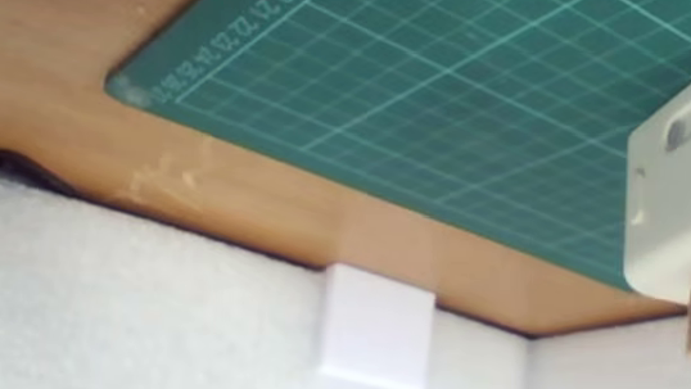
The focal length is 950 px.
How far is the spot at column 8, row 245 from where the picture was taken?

50 centimeters

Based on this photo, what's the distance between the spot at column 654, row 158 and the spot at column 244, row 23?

16 centimeters

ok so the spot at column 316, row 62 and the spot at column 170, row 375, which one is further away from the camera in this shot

The spot at column 170, row 375

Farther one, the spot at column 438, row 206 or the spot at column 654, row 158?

The spot at column 438, row 206

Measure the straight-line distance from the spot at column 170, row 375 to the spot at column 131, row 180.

11 centimeters

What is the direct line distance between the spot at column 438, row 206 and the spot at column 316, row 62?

14 centimeters

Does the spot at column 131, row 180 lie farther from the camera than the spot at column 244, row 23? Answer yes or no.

Yes

